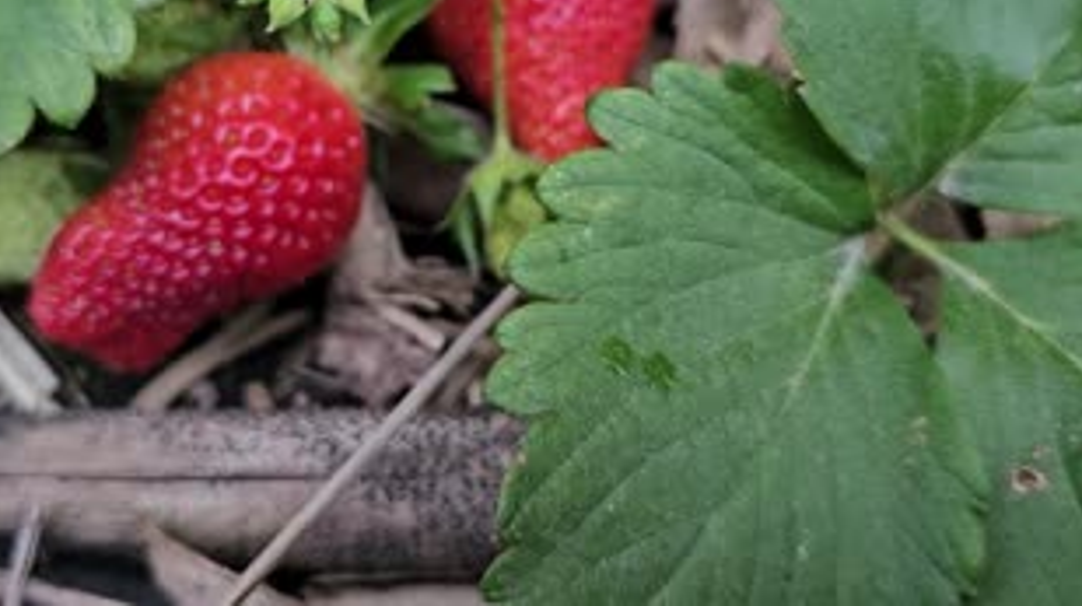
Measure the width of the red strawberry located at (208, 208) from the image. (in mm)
Around 24 mm, I'd say.

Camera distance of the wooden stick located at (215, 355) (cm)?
33.0 cm from the camera.

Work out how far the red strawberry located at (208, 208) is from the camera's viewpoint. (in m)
I'd say 0.313 m.

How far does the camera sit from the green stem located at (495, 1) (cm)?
I'd say 32.9 cm.

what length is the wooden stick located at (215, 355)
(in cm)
It comes to about 2.3 cm.

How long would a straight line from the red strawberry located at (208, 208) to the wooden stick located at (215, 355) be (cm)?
roughly 2.4 cm

